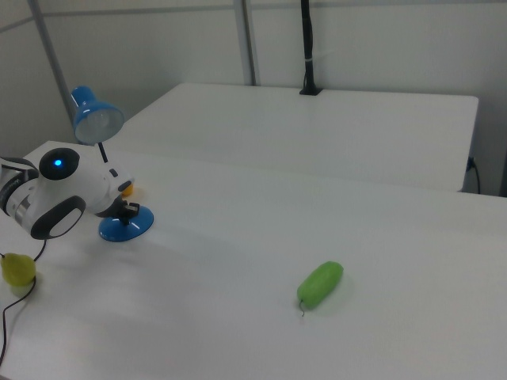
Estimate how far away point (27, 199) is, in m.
0.891
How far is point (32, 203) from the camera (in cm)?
88.5
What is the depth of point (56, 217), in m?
0.892
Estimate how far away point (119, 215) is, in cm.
112.3
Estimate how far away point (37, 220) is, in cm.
88.1
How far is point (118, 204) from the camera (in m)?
1.070
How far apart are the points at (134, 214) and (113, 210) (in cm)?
6.6
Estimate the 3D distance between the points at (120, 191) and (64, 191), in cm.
15.4
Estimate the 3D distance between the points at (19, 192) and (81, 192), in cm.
11.2
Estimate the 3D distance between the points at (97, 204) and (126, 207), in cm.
12.8
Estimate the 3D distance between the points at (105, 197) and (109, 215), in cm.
8.9
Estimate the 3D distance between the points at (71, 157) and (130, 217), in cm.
29.1
